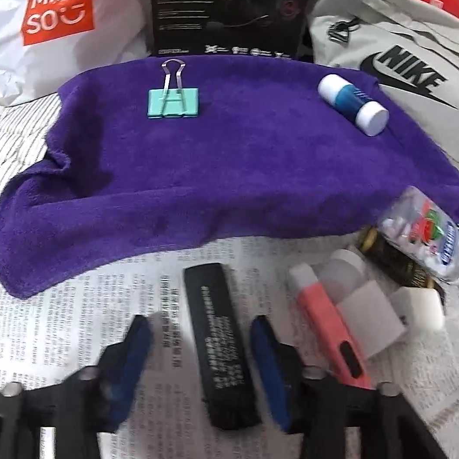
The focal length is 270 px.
If the mint binder clip at <174, 103> were picked up and set down right beside the pink marker at <330, 327>, would it have moved mostly away from the camera or toward the camera?
[A] away from the camera [B] toward the camera
Answer: [B] toward the camera
Between saying the white-capped blue tube at <354, 103> is on the photo's right and saying it is on the photo's left, which is accurate, the first or the second?
[A] the first [B] the second
Answer: [A] the first
If the pink marker at <330, 327> were slid straight toward the black rectangular bar at <219, 348>, would it move left or right across the image?
[A] right [B] left
Answer: [B] left
If the camera fired its flash, would the black rectangular bar at <219, 348> catch more of that light than the mint binder clip at <174, 103>?
[A] yes [B] no
Answer: [A] yes
Does the white charger at <419, 309> fall inside the left half of the frame?
[A] yes [B] no
Answer: [B] no
In a depth map from this camera where larger values mean farther, would the white-capped blue tube at <354, 103> have a larger value than the black rectangular bar at <219, 348>?
[A] yes [B] no
Answer: [A] yes
